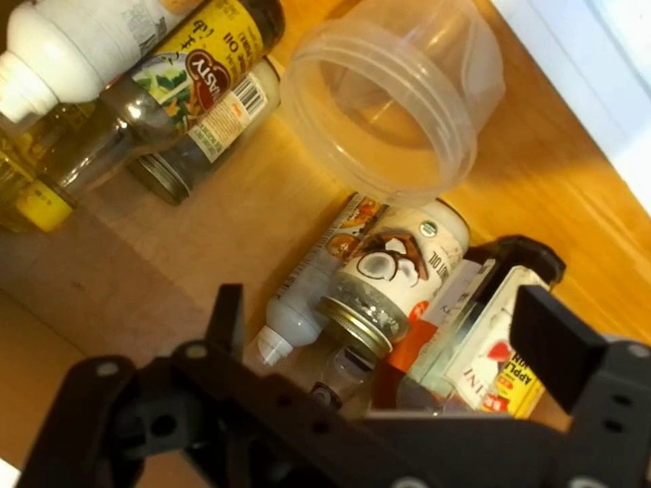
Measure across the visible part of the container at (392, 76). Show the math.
Actual span: about 12.0 cm
Edge pixels: (311, 153), (494, 37)
Span in the image = sqrt((494 - 311)^2 + (153 - 37)^2) = 217 px
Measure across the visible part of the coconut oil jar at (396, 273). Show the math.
Actual span: about 7.1 cm
Edge pixels: (359, 244), (431, 300)
Span in the image = sqrt((431 - 359)^2 + (300 - 244)^2) = 91 px
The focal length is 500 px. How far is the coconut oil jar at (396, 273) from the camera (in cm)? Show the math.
Distance = focal length * actual span / span in the image = 500 * 7.1 / 91 = 39.0 cm
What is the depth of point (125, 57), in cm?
27.2
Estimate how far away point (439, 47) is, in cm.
23.7
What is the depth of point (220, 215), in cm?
47.4
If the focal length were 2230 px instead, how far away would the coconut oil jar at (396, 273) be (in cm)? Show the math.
Distance = focal length * actual span / span in the image = 2230 * 7.1 / 91 = 174.0 cm
